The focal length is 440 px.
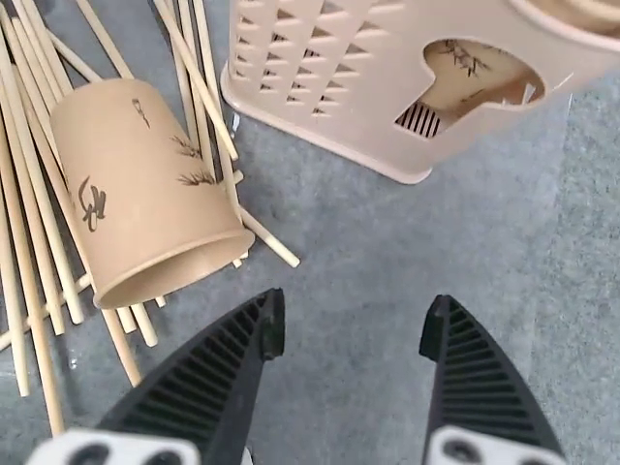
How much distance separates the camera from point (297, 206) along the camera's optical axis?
0.26 metres

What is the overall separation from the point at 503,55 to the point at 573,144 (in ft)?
0.61

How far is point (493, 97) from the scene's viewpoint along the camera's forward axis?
7.09 inches

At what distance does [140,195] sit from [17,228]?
3.68 inches

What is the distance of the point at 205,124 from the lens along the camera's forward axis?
0.25 m

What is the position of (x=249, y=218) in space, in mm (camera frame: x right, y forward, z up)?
(-39, 246, 8)

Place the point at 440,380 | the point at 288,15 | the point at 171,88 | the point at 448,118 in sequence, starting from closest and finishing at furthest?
1. the point at 440,380
2. the point at 288,15
3. the point at 448,118
4. the point at 171,88

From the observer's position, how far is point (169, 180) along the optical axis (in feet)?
0.58

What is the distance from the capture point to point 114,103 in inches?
7.22

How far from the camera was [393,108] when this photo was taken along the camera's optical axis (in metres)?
0.20

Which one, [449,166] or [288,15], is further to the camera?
[449,166]

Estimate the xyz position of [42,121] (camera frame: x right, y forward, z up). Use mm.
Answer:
(-146, 232, 59)

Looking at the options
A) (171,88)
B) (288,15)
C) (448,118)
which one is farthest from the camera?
(171,88)

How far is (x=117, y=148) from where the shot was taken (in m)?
0.18

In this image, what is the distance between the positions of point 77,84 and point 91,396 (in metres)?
0.17

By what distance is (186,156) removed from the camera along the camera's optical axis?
0.620 feet

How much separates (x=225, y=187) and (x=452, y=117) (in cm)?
12.4

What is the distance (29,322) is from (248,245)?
0.12 meters

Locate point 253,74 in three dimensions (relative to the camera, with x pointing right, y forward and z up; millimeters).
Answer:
(-32, 216, 78)

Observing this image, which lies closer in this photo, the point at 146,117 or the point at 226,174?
the point at 146,117

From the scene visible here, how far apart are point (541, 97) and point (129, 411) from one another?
0.559 feet

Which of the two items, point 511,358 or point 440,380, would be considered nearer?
point 440,380

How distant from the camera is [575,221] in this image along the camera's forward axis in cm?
29.5
